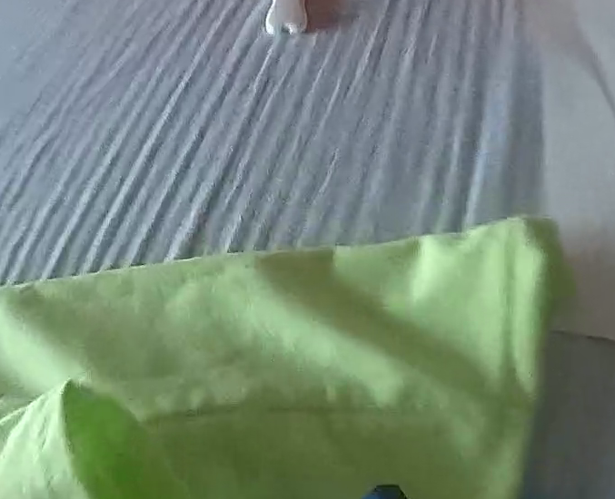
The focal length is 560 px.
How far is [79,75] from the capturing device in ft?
0.922

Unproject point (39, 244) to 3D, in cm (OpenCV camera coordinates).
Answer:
(-11.6, -0.5, 22.5)

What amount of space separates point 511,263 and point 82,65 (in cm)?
24.5

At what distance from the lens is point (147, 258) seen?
0.211 meters

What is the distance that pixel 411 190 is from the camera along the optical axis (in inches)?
8.22

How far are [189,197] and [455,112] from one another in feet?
0.383

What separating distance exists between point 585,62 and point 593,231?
9.7 cm

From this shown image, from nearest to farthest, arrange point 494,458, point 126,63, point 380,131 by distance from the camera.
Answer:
point 494,458 → point 380,131 → point 126,63

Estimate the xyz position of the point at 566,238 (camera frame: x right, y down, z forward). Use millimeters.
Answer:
(95, -7, 189)

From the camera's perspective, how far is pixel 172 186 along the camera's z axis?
0.745 ft

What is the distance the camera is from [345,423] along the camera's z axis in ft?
0.502

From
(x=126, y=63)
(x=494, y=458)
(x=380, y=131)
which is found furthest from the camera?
(x=126, y=63)

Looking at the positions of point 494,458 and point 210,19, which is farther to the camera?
point 210,19

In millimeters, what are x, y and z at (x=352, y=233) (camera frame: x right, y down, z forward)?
(16, -6, 203)

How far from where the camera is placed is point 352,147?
22.3cm

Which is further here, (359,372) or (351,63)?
(351,63)

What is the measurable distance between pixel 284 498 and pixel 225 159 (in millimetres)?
140

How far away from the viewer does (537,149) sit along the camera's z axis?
21.1cm

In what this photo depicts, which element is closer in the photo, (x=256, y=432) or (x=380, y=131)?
(x=256, y=432)

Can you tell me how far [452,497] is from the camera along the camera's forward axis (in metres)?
0.141

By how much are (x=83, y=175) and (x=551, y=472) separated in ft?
0.733

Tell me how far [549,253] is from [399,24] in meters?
0.143

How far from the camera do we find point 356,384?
157 mm
